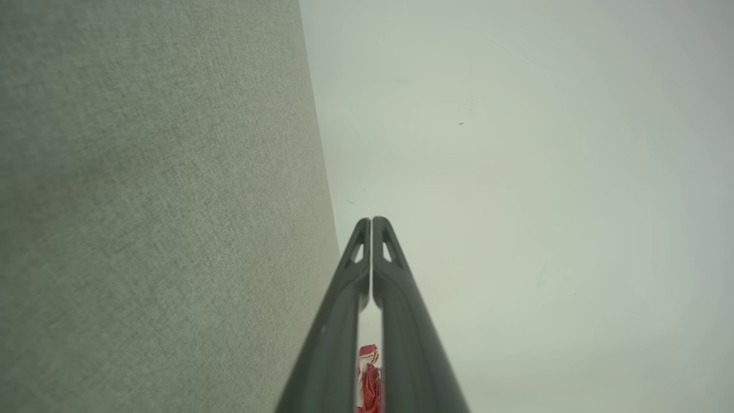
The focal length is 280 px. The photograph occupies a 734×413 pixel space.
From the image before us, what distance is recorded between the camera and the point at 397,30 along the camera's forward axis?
0.430 meters
